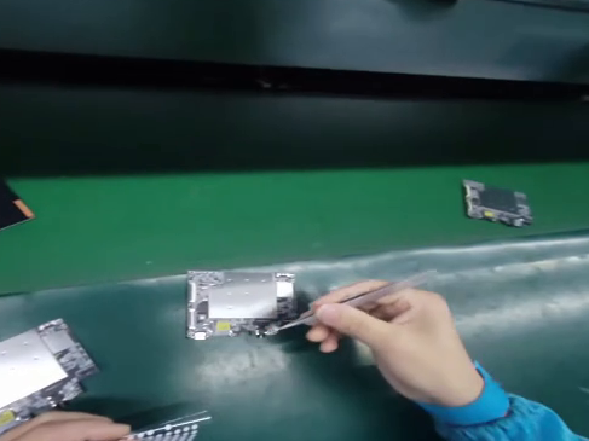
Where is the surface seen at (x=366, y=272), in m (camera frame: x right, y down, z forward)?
(0.065, 0.066, 0.367)

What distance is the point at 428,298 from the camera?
0.270 meters

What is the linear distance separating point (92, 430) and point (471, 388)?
226 mm

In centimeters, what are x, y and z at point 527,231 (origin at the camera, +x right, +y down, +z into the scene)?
(27.3, 2.2, 50.9)

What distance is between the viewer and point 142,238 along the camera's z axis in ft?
1.040

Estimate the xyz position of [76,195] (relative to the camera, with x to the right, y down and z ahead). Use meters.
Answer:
(-0.194, -0.029, 0.324)

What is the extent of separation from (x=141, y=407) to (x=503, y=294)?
0.384 m

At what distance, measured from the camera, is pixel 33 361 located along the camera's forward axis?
0.227 metres

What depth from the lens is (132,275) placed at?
289mm

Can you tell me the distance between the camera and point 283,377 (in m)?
0.290

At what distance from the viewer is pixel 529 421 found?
0.797ft

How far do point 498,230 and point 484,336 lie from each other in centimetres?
17.3

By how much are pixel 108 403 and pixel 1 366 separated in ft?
0.263

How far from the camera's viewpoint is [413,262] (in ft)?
1.311

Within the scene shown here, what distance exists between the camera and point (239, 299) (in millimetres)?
306

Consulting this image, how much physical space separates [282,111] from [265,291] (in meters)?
0.328

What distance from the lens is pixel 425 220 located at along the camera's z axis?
461 mm
